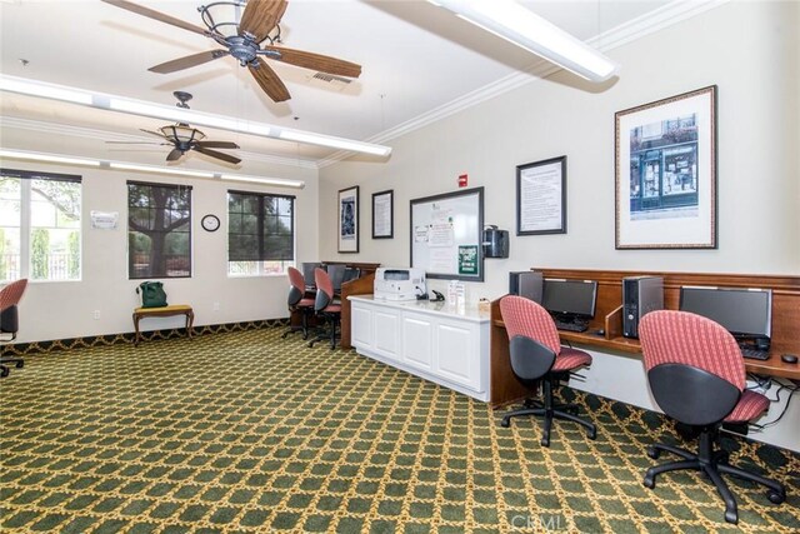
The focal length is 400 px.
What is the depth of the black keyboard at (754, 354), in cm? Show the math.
Endpoints: (741, 352), (770, 356)
Physical size ≈ 16.6 cm
Apparent size = √((770 − 741)² + (356 − 352)²) = 29 px
Depth = focal length × physical size ÷ apparent size = 400 × 16.6 ÷ 29 = 229.0 cm
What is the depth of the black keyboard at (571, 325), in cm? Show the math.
Endpoints: (555, 323), (588, 327)
Physical size ≈ 26.2 cm
Apparent size = √((588 − 555)² + (327 − 323)²) = 33 px
Depth = focal length × physical size ÷ apparent size = 400 × 26.2 ÷ 33 = 317.6 cm
